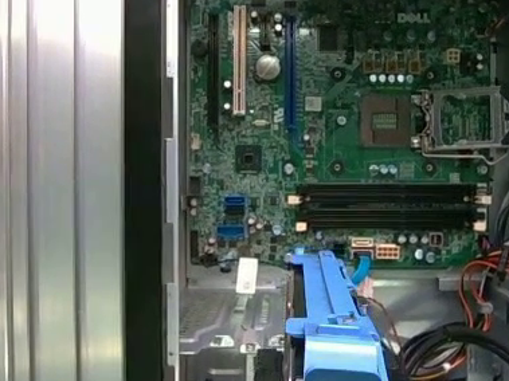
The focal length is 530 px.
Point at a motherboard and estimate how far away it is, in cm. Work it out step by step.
Pixel: (344, 113)
Edges: (190, 116), (504, 116)
Apparent size = 504 - 190 = 314 px
Actual size ~ 24.6 cm
Distance = focal length * actual size / apparent size = 530 * 24.6 / 314 = 41.5 cm
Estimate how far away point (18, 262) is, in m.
0.446
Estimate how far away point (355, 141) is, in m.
0.430
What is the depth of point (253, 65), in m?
0.427
